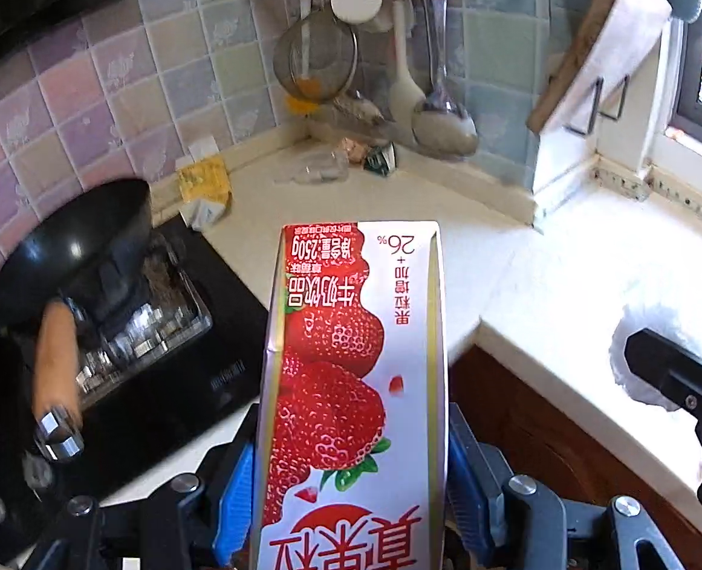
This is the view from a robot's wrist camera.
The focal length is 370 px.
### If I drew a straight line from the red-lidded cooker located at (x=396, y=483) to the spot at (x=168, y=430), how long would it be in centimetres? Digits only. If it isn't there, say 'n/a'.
n/a

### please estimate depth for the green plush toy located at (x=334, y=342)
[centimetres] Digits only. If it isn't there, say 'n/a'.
n/a

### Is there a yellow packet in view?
yes

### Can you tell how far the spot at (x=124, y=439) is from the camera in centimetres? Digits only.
29.1

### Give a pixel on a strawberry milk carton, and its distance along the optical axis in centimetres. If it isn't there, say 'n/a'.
(x=351, y=424), 9.0 centimetres

